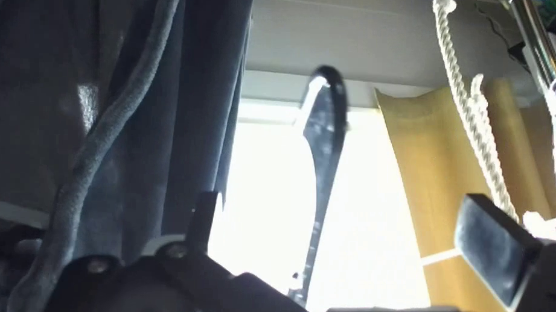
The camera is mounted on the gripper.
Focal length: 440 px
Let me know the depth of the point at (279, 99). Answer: 1.383 m.
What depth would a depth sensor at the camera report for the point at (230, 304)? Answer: 0.087 m.
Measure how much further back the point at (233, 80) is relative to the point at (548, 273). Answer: 0.341 m.
